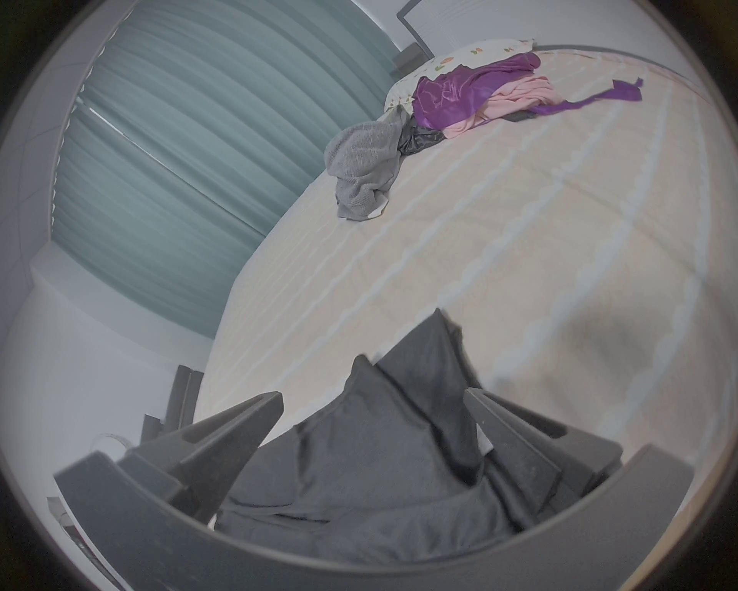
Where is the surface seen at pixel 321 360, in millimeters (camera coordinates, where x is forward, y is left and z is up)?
(241, 59, -81)

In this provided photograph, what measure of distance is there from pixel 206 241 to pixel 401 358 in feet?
6.096

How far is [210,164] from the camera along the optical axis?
994 millimetres

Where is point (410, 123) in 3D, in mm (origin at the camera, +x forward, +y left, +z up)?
(340, -90, 367)

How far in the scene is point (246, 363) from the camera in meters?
0.430

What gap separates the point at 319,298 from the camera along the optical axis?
316 mm

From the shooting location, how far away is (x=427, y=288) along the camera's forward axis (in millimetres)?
188

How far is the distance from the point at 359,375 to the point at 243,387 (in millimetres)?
375

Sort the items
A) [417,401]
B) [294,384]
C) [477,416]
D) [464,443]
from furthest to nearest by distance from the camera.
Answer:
[294,384], [417,401], [464,443], [477,416]

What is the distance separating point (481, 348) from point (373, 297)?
133 millimetres

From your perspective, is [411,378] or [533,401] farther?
[411,378]

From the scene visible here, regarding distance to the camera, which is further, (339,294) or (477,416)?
(339,294)

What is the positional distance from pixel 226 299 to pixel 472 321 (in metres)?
2.200

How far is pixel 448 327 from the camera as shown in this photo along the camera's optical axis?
0.149 meters

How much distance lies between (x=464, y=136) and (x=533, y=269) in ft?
0.975

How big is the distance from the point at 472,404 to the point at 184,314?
2666 millimetres

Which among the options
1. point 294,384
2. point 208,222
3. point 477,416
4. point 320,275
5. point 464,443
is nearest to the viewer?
point 477,416

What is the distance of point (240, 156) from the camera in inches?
40.65

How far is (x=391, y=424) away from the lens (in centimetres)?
13.4

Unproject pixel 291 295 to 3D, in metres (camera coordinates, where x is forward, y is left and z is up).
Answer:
(0.405, 0.163, 0.000)

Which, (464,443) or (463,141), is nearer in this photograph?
(464,443)

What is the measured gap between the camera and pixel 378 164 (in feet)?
1.089

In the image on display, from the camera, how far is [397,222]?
0.271 m
